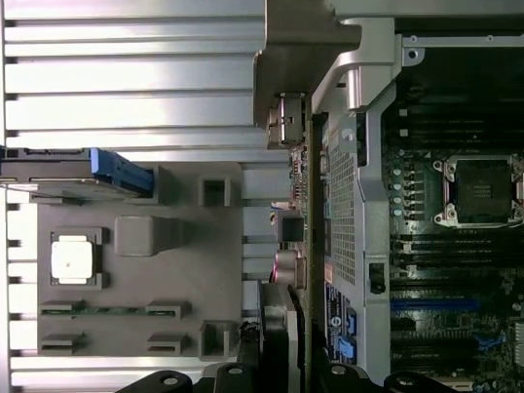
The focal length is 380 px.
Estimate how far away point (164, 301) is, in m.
0.41
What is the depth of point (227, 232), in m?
0.41
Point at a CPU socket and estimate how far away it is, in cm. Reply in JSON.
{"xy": [482, 185], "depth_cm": 39.1}
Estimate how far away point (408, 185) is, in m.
0.39
